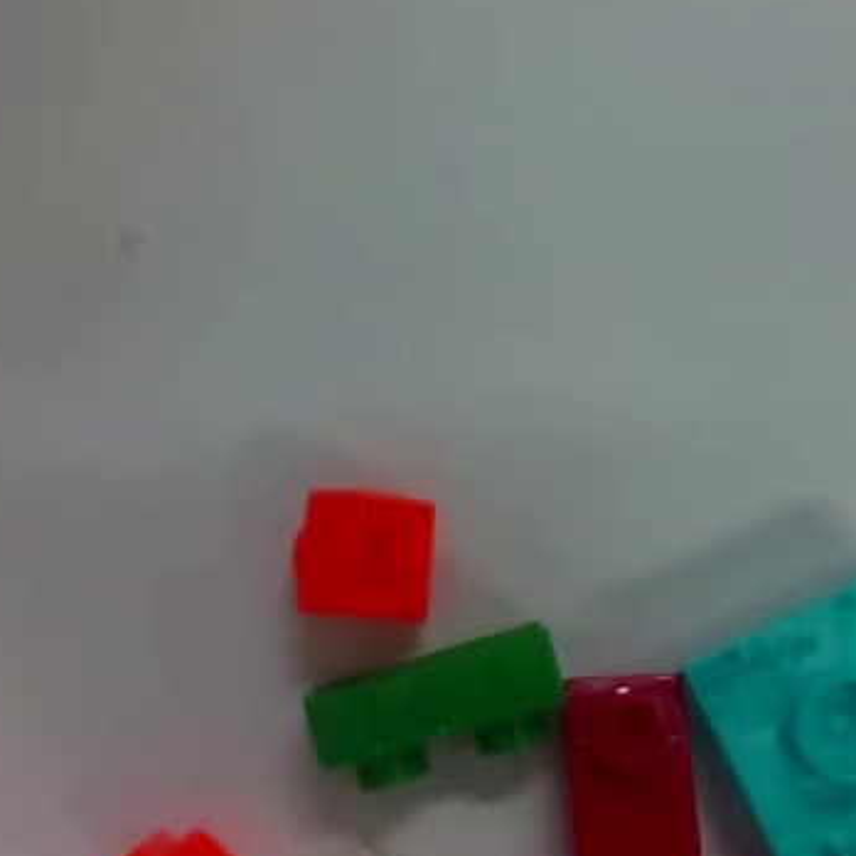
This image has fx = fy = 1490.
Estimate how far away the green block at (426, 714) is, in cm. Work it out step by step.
Real span ≈ 3.1 cm
Edge pixels: (316, 747), (558, 675)
Apparent span = sqrt((558 - 316)^2 + (747 - 675)^2) = 252 px
Depth = focal length * real span / apparent span = 1490 * 3.1 / 252 = 18.3 cm
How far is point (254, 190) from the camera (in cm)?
20.7
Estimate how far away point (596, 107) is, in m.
0.21
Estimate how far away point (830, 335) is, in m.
0.20
